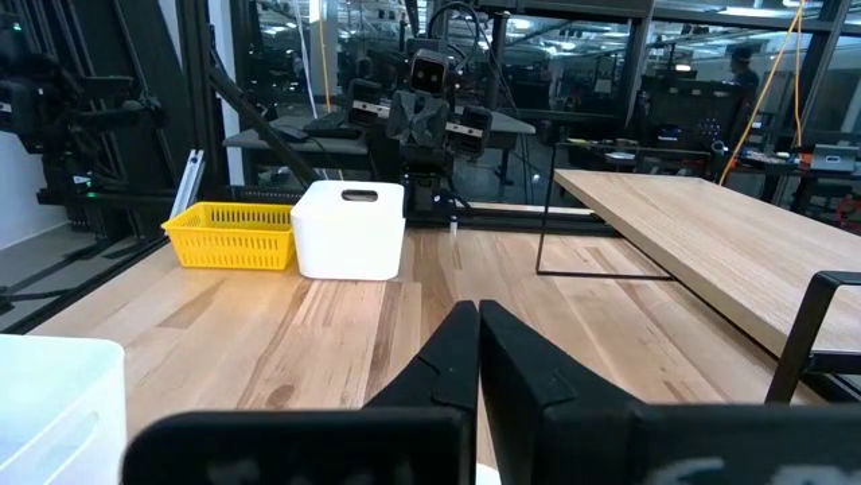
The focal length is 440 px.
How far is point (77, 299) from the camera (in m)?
0.46
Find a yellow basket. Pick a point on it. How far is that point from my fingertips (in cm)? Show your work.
Where the fingertips would meet: pixel (480, 317), depth ≈ 10.9 cm
Yellow basket: pixel (225, 235), depth ≈ 53.3 cm
Forward = object depth − fingertip depth = 53.3 − 10.9 = 42.4 cm
Right of the fingertips ≈ -27.3 cm
Down from the fingertips ≈ -2.9 cm
Distance = √(forward² + right² + down²) = √(42.4² + (-27.3)² + (-2.9)²) = 50.5 cm
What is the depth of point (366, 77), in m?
0.58
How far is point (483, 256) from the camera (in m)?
0.66
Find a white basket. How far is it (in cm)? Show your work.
Pixel: (347, 227)
Edge pixels: (293, 230), (402, 230)
Apparent size = 402 − 293 = 109 px
Physical size ≈ 12.8 cm
Distance from the camera = focal length × physical size ÷ apparent size = 440 × 12.8 ÷ 109 = 51.7 cm
